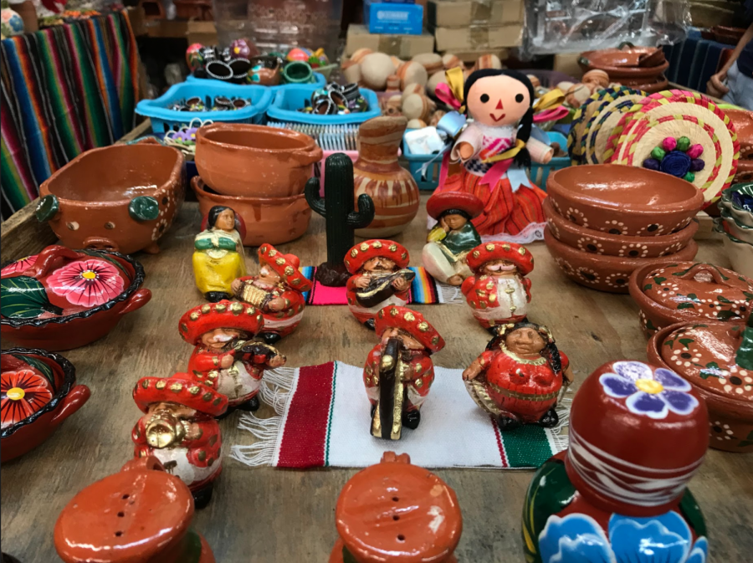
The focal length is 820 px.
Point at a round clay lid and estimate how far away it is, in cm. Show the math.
Position in the image: (125, 517)
Edges: (54, 540), (190, 495)
Apparent size = sqrt((190 - 54)^2 + (540 - 495)^2) = 143 px
True size: about 7.2 cm
Distance from the camera = focal length * true size / apparent size = 820 * 7.2 / 143 = 41.3 cm
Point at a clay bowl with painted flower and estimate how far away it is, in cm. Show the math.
Position in the image: (615, 241)
Edges: (550, 229), (685, 246)
Apparent size = sqrt((685 - 550)^2 + (246 - 229)^2) = 136 px
True size: about 11.1 cm
Distance from the camera = focal length * true size / apparent size = 820 * 11.1 / 136 = 66.9 cm
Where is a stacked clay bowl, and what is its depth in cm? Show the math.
Position in the image: (617, 222)
Edges: (545, 229), (699, 209)
Apparent size = sqrt((699 - 545)^2 + (229 - 209)^2) = 155 px
True size: about 12.8 cm
Distance from the camera = focal length * true size / apparent size = 820 * 12.8 / 155 = 67.7 cm
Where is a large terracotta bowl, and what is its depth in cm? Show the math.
Position in the image: (623, 199)
Edges: (546, 189), (700, 207)
Apparent size = sqrt((700 - 546)^2 + (207 - 189)^2) = 155 px
True size: about 12.9 cm
Distance from the camera = focal length * true size / apparent size = 820 * 12.9 / 155 = 68.2 cm
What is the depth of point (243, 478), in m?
0.524
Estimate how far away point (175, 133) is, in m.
0.880
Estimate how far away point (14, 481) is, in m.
0.516
